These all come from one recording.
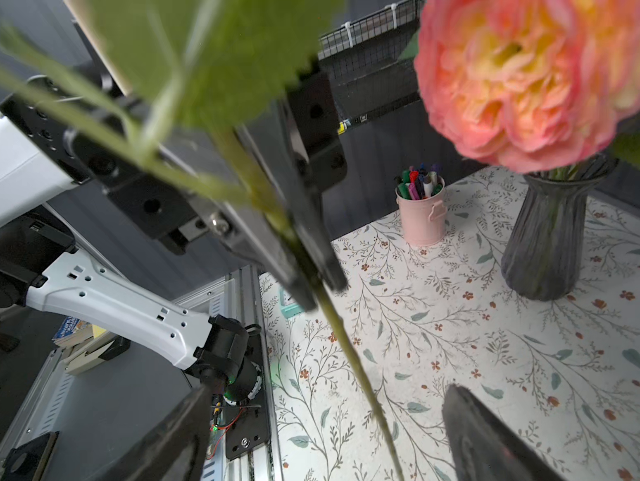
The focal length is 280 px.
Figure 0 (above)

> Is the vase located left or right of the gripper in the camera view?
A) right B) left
A
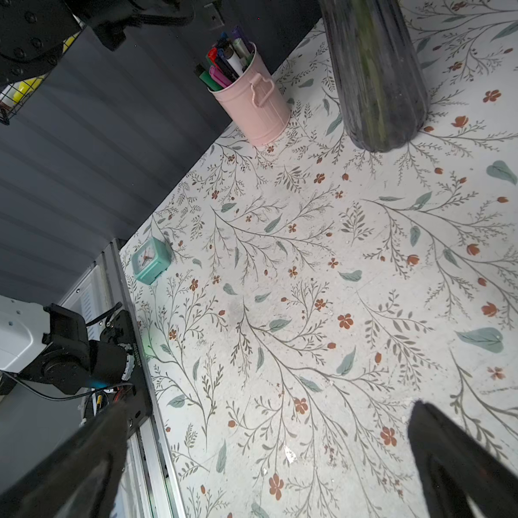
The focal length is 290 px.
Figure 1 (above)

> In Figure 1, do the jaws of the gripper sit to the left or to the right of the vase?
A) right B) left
B
